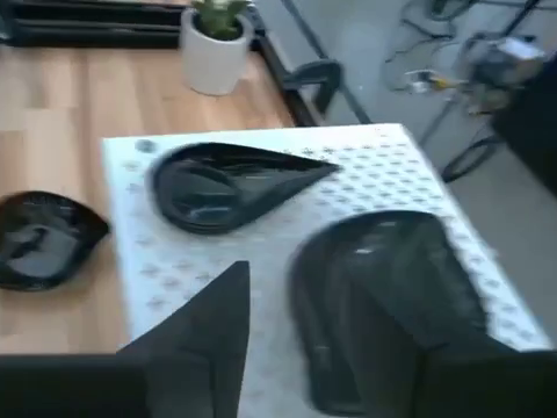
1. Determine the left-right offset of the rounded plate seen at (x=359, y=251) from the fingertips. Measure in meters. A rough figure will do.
0.04 right
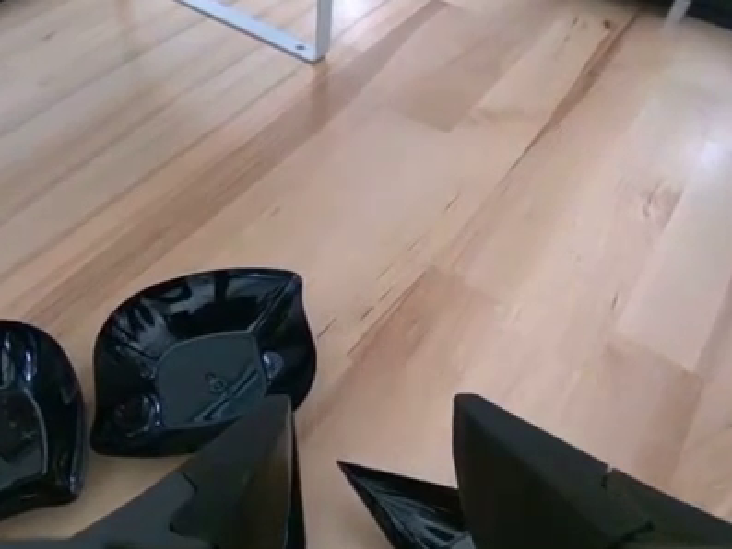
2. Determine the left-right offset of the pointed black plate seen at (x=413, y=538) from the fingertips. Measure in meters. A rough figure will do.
0.02 right
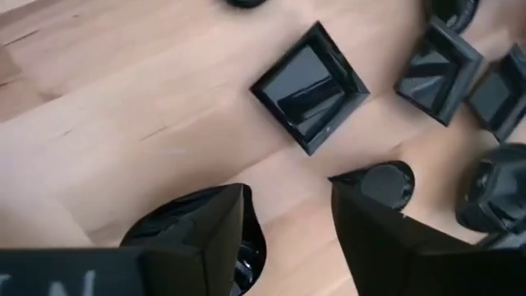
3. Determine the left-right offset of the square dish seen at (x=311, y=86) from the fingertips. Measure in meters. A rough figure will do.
0.02 right
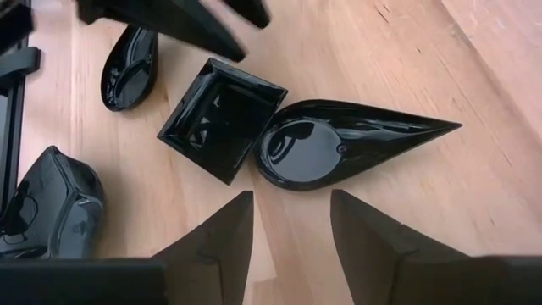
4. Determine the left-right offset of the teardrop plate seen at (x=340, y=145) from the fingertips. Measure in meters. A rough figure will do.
0.03 right
